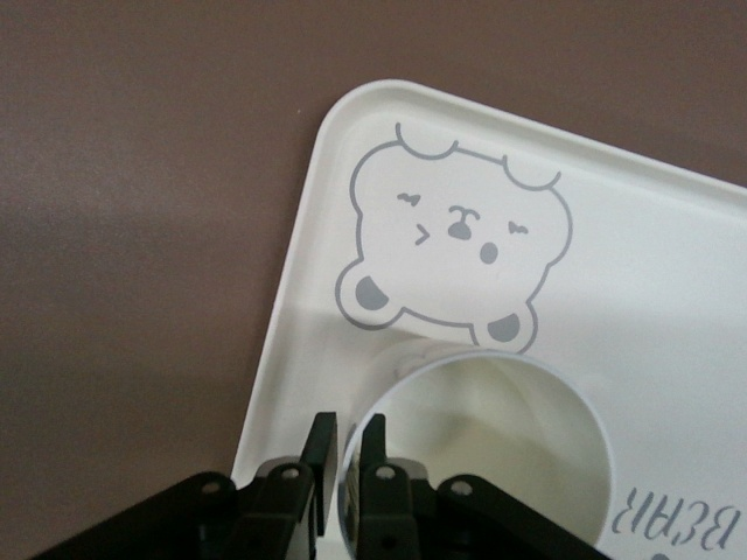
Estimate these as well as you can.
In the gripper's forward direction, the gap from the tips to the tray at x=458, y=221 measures 4.5 centimeters.
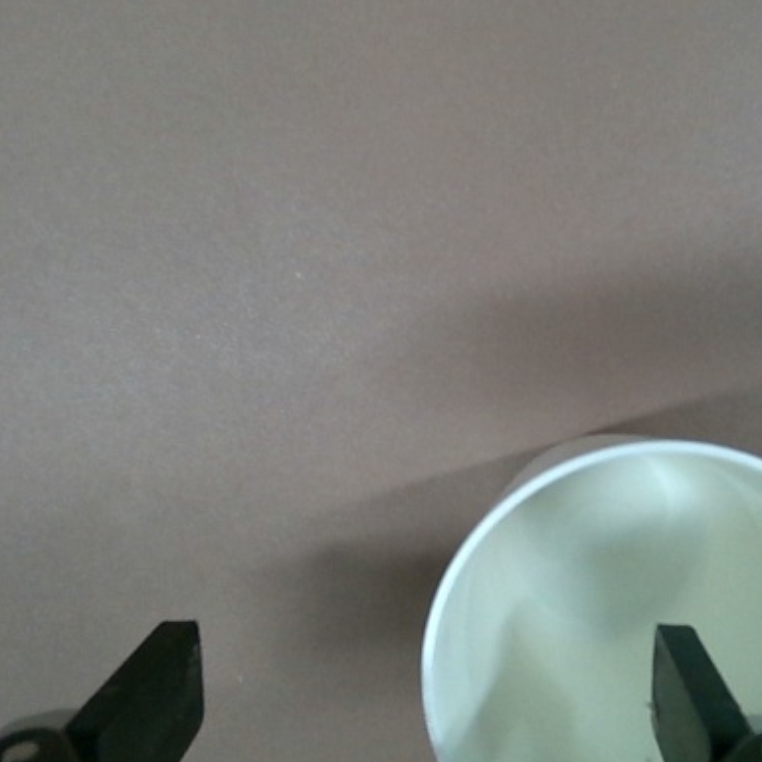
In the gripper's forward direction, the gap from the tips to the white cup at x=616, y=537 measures 3.6 centimeters.
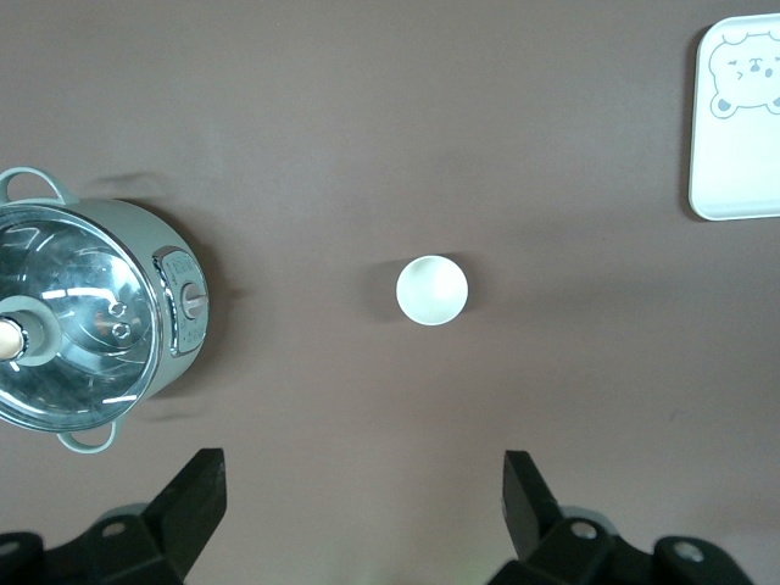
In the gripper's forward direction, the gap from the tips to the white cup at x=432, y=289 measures 37.3 centimeters.
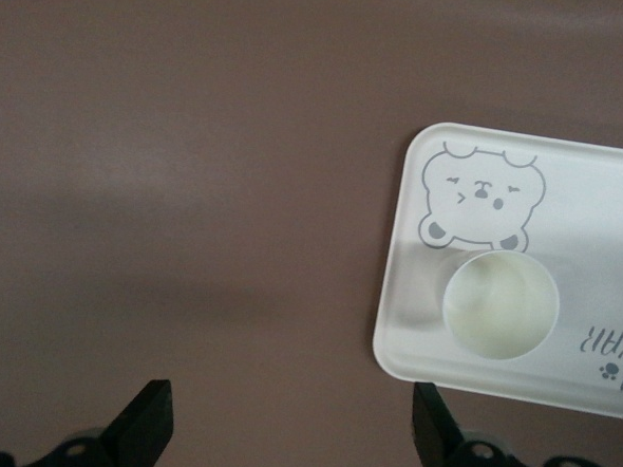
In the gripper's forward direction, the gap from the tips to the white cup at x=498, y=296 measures 19.0 centimeters.
